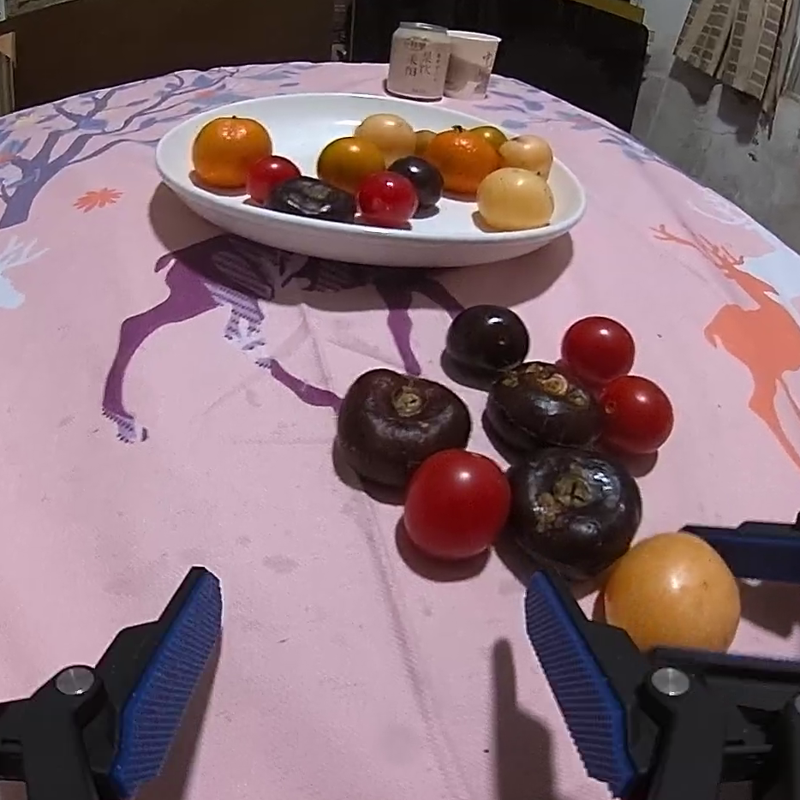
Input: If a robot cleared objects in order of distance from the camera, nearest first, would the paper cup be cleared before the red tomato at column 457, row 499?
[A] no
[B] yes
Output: [A]
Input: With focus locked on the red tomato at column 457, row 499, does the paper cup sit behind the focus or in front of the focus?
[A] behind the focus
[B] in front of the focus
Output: [A]
